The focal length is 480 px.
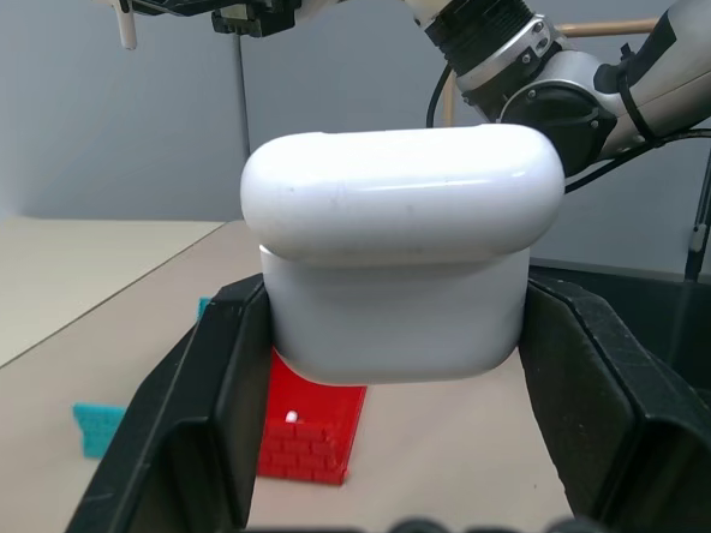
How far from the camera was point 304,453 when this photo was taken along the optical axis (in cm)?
22.5

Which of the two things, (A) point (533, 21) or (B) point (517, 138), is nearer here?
(B) point (517, 138)

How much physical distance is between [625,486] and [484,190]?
0.045 m

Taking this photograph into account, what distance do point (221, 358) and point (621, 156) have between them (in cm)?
33.4

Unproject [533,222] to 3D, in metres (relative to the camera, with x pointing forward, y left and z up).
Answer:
(0.071, -0.027, 0.007)

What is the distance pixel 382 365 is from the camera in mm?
89

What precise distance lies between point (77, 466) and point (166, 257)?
36.7 cm

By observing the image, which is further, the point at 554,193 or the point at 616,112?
the point at 616,112

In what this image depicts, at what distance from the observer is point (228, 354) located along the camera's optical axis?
0.068 meters

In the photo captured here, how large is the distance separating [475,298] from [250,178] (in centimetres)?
4.3

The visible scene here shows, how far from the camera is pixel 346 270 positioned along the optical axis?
8.1 cm

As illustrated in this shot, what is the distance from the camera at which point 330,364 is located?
0.293 ft

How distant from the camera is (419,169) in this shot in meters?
0.069

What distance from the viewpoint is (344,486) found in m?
0.226

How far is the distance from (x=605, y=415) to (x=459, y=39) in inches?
11.30

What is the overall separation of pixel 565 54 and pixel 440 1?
0.090 m

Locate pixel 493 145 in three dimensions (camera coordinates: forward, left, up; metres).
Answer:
(0.070, -0.020, 0.018)

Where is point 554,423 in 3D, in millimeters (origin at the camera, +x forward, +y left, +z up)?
(77, -32, -26)

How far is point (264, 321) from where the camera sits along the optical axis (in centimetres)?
8.7

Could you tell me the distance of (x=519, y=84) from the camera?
0.997 feet

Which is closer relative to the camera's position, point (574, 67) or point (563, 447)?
point (563, 447)
